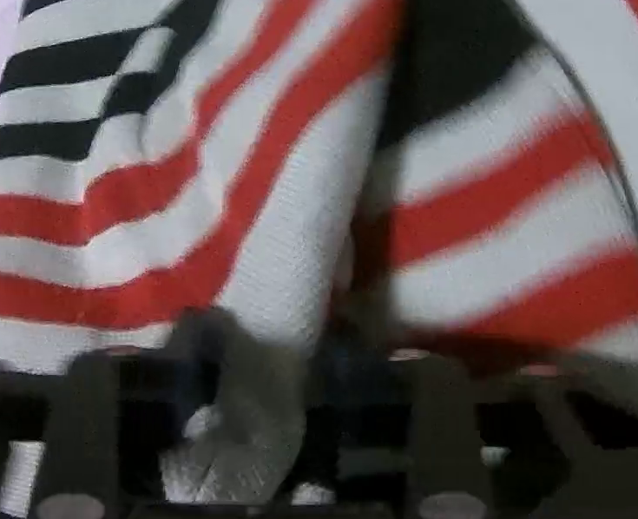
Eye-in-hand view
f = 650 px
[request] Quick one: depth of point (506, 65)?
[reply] 16.9 cm
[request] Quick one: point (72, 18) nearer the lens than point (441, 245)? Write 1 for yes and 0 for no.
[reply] 0
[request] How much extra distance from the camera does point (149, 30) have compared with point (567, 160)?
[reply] 6.8 cm
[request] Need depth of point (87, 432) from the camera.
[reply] 7.2 cm
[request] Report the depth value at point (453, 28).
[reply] 18.4 cm
